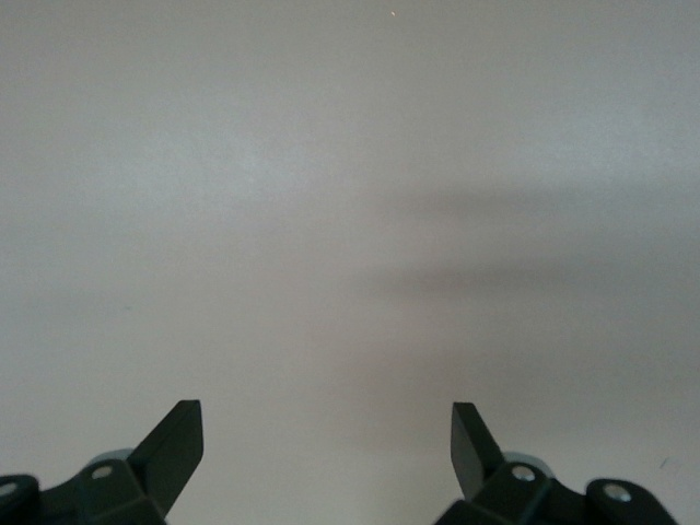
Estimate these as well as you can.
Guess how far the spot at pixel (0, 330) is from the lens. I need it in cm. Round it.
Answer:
about 46 cm
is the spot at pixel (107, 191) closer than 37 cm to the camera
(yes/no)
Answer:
no
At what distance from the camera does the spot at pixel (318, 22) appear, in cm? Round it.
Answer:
about 48 cm
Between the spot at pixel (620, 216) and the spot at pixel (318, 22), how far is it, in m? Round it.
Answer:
about 0.42 m
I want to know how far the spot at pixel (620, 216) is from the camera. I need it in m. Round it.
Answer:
about 0.50 m
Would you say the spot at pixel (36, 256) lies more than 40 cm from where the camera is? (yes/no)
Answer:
yes
